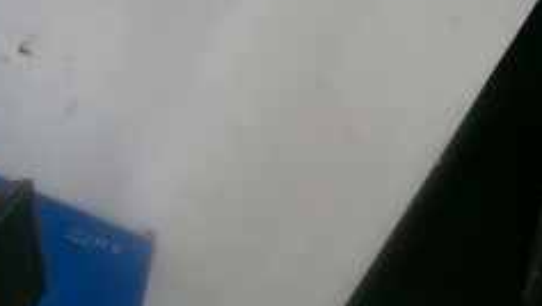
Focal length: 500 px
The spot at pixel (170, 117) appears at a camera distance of 29.6 cm.
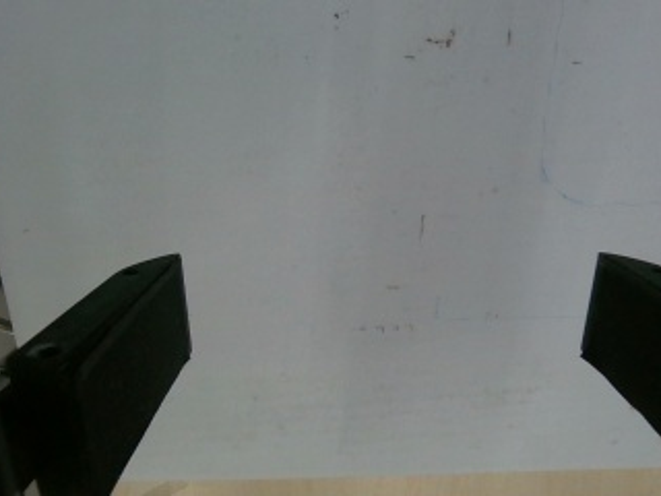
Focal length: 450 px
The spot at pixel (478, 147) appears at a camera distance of 23.9 cm.
